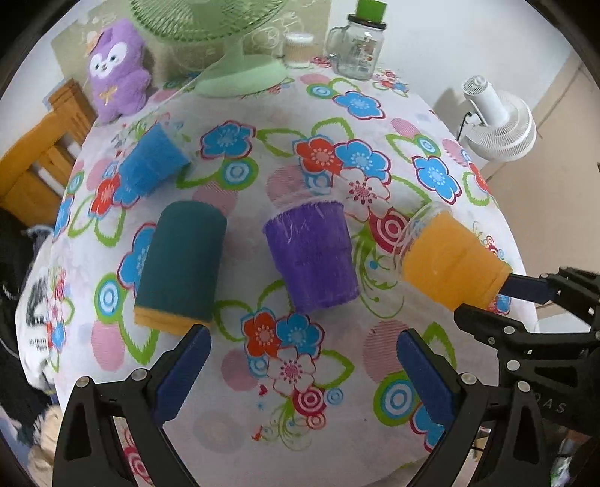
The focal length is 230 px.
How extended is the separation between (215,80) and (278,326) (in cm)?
40.6

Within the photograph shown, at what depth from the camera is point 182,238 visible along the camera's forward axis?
16.0cm

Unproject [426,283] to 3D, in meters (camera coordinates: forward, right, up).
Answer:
(0.146, 0.088, -0.016)

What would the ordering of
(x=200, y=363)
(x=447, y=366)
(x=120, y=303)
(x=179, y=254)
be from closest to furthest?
(x=447, y=366)
(x=200, y=363)
(x=179, y=254)
(x=120, y=303)

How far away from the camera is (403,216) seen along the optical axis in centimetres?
23.8

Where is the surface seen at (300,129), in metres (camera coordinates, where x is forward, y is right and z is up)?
(0.272, -0.002, 0.175)

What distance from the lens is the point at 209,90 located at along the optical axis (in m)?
0.292

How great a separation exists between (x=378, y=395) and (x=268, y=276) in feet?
0.498

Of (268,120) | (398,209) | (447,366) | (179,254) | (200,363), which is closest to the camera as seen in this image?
(447,366)

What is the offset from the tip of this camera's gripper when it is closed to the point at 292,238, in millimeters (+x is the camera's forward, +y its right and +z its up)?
(24, -6, 50)

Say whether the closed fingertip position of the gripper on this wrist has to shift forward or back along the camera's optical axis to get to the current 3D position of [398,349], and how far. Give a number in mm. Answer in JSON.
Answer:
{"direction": "back", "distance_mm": 23}

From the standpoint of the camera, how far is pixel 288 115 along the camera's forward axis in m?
0.282

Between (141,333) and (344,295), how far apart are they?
19.4 cm

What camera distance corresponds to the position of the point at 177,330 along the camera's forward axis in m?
0.138

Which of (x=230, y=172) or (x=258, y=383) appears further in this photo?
(x=230, y=172)

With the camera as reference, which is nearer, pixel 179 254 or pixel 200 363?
pixel 200 363

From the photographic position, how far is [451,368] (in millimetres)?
71

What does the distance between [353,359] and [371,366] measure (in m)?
0.019

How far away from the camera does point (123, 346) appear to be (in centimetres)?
17.1

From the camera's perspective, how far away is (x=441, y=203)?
0.821ft

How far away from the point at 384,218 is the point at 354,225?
3.7cm

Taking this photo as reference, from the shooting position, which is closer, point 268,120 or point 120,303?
point 120,303

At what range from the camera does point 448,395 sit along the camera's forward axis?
2.31 inches

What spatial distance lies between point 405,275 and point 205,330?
0.139m

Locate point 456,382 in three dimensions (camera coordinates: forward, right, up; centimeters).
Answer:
(6.3, 5.8, -4.5)

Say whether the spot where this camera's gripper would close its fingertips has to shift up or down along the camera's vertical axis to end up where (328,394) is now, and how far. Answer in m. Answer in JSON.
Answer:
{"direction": "down", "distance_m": 0.082}

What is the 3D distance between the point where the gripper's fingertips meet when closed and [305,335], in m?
0.068
